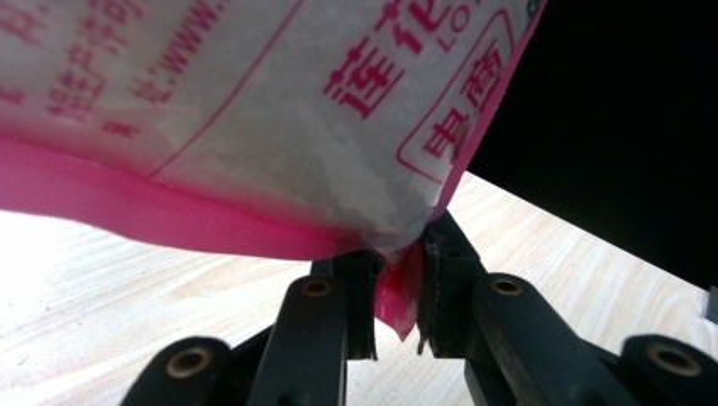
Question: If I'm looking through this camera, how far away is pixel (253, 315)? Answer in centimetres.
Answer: 16.8 cm

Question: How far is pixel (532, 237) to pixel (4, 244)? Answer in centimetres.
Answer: 31.0 cm

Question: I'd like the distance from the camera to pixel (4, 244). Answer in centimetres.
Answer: 17.7 cm

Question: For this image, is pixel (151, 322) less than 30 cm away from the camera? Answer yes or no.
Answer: yes

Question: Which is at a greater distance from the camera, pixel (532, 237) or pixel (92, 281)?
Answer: pixel (532, 237)

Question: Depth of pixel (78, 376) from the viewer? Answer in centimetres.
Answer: 13.3 cm

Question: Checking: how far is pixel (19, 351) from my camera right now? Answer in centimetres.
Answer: 13.7 cm

